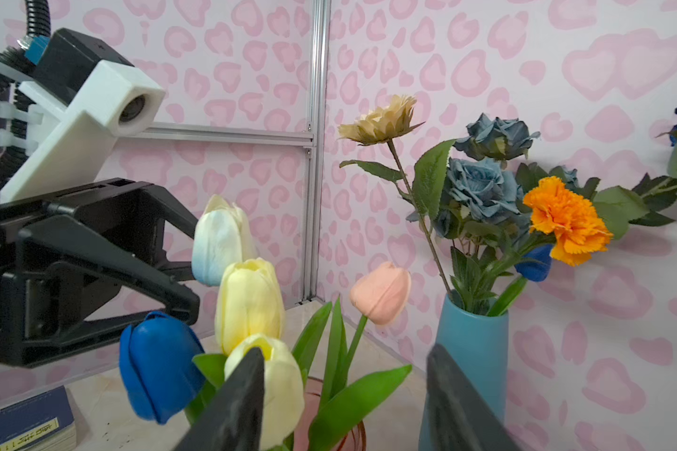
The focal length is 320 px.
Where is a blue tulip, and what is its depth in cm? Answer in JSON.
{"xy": [162, 376], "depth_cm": 14.2}
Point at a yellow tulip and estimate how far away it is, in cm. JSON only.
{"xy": [241, 319], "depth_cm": 12.5}
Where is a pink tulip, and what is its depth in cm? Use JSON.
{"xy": [380, 293], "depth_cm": 21.8}
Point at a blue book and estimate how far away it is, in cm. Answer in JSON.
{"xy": [30, 427], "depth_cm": 40.9}
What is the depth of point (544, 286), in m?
0.454
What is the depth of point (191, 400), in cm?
14.9
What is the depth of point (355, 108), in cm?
74.7
